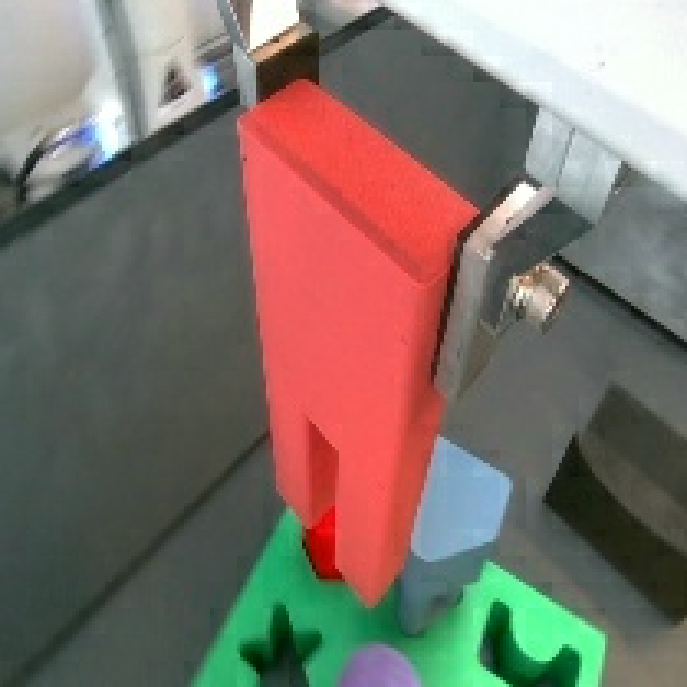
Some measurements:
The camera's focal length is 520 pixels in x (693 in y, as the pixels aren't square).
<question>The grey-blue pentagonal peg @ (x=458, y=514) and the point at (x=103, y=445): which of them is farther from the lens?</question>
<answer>That's the point at (x=103, y=445).</answer>
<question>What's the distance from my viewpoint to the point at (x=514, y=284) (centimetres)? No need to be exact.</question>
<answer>I'd say 12 centimetres.</answer>
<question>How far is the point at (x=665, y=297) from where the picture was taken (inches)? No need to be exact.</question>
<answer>That's 22 inches.</answer>
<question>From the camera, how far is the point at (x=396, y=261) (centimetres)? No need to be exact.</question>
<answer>It's 12 centimetres away.</answer>
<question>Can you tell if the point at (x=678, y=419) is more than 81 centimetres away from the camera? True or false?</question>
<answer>false</answer>
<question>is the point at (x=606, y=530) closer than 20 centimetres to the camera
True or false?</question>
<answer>false</answer>
